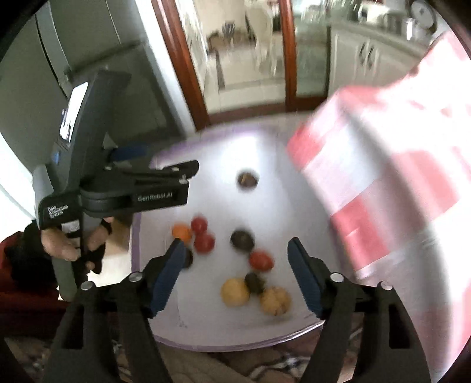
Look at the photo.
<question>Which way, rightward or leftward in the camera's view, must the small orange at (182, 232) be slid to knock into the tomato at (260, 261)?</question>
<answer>rightward</answer>
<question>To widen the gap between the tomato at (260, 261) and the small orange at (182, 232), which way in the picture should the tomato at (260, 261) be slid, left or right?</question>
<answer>right</answer>
